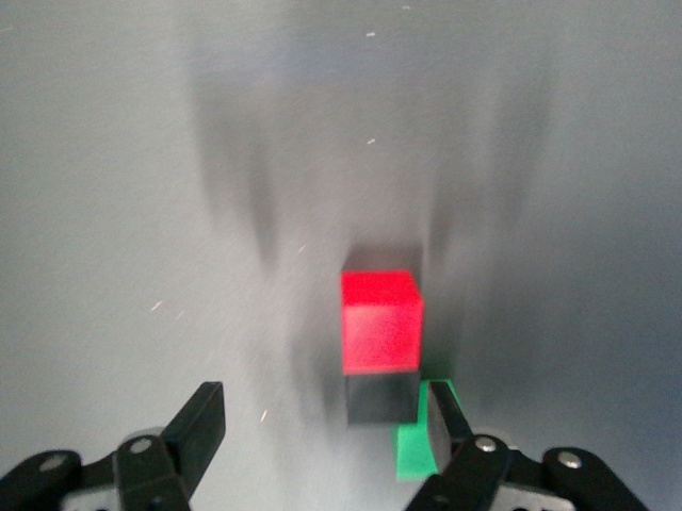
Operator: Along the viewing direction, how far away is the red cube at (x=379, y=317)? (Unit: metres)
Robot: The distance from the camera to the red cube at (x=379, y=317) is 0.175 metres.
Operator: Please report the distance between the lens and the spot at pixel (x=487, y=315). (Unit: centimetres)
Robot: From the viewpoint of this photo, the spot at pixel (x=487, y=315) is 22.4 centimetres away.
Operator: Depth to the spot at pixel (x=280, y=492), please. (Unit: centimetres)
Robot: Seen from the camera, the spot at pixel (x=280, y=492) lies at a depth of 26.5 centimetres.
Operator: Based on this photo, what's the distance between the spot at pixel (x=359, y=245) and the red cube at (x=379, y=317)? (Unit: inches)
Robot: Going straight from the spot at pixel (x=359, y=245) to the red cube at (x=379, y=317) covers 1.8 inches.
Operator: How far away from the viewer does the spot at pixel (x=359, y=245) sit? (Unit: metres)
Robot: The distance between the lens and the spot at pixel (x=359, y=245) is 0.206 metres.
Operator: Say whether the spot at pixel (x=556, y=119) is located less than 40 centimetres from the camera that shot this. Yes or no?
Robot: Yes
